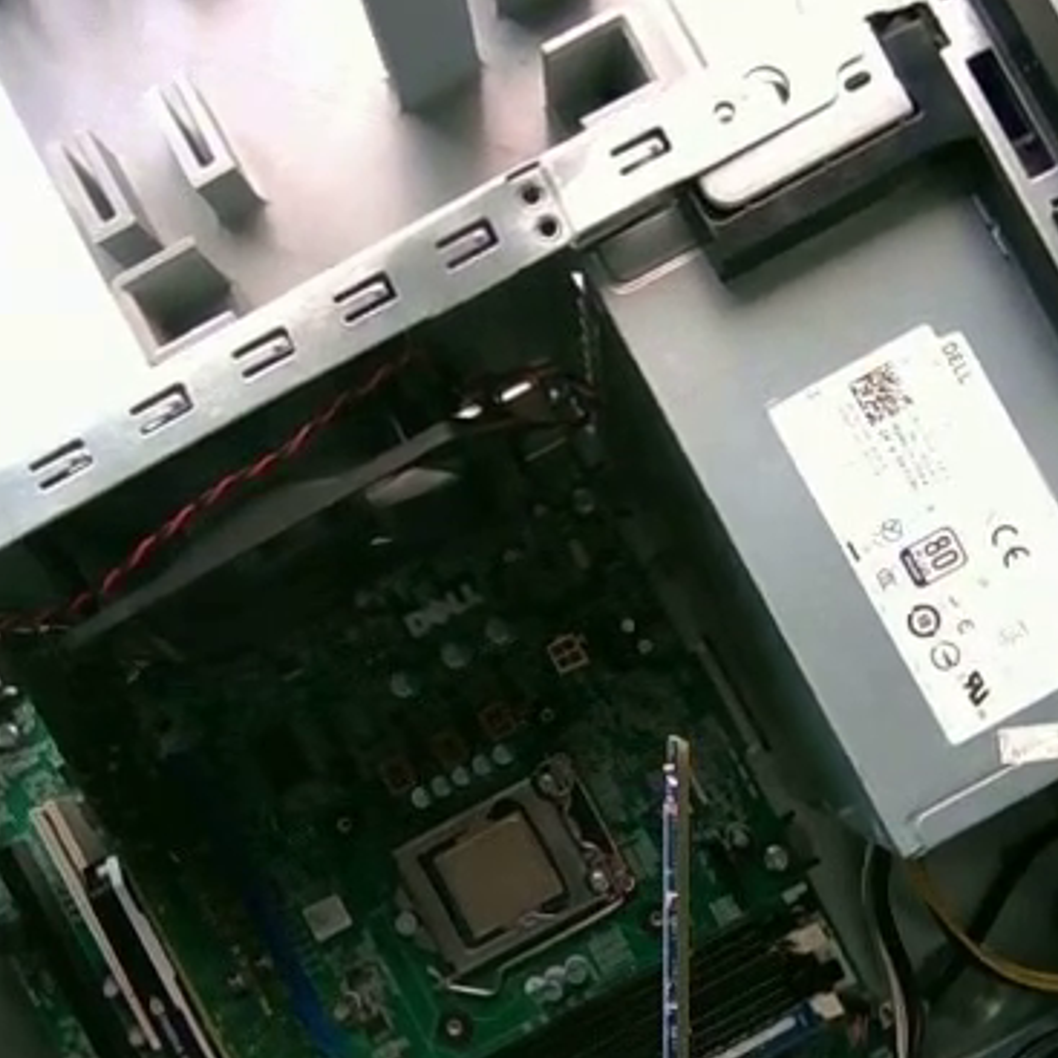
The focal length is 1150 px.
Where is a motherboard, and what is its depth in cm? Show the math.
Position in the image: (312, 872)
Edge pixels: (57, 1046), (741, 747)
Size in the image = √((741 − 57)² + (1046 − 747)²) = 746 px
Real size ≈ 24.4 cm
Depth = focal length × real size ÷ size in the image = 1150 × 24.4 ÷ 746 = 37.6 cm
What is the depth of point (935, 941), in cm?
38.1
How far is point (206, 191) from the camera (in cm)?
36.2
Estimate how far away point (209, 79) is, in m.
0.382
